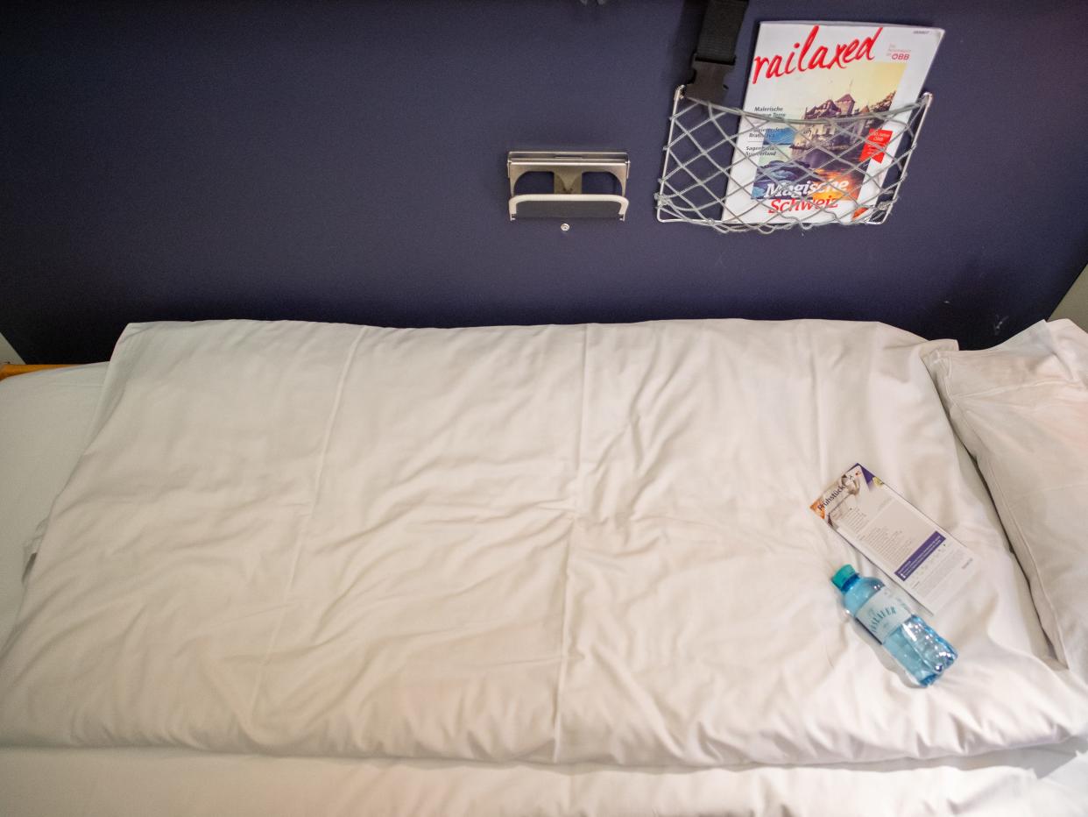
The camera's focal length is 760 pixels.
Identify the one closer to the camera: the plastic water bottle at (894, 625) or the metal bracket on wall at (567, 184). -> The plastic water bottle.
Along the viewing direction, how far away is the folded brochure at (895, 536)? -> About 93.8 cm.
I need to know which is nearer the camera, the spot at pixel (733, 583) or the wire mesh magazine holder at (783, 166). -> The spot at pixel (733, 583).
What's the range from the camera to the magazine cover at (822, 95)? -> About 99.9 cm.
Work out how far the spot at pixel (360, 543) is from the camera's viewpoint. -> About 94.1 cm.
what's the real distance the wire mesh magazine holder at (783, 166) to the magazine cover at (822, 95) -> About 10.0 cm.
